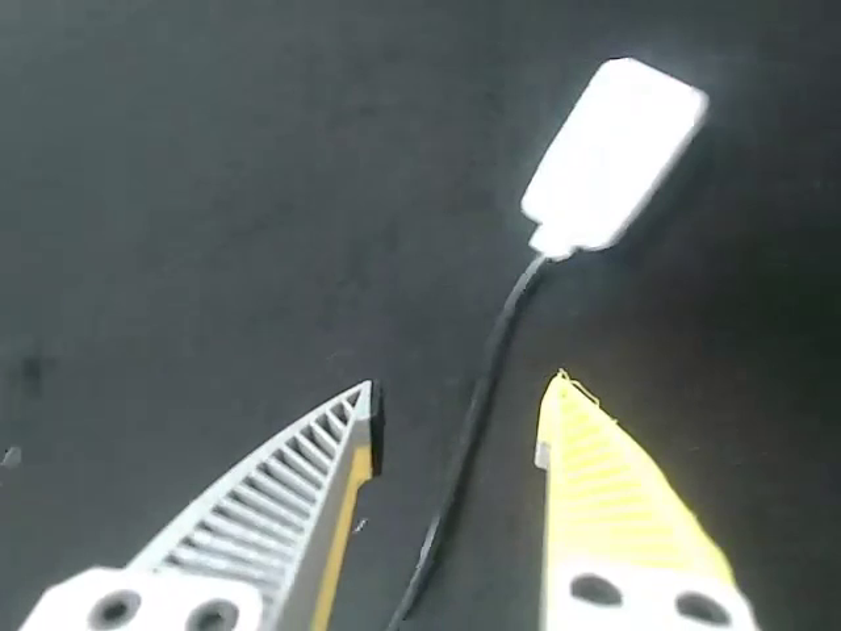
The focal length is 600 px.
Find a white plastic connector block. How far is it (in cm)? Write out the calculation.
Location: (635, 118)
Edges: (559, 133), (654, 192)
Size in the image = sqrt((654 - 559)^2 + (192 - 133)^2) = 112 px
True size ≈ 3.4 cm
Distance from the camera = focal length * true size / size in the image = 600 * 3.4 / 112 = 18.2 cm
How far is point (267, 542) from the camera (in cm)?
8.6
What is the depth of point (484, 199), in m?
0.22
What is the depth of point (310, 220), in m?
0.24
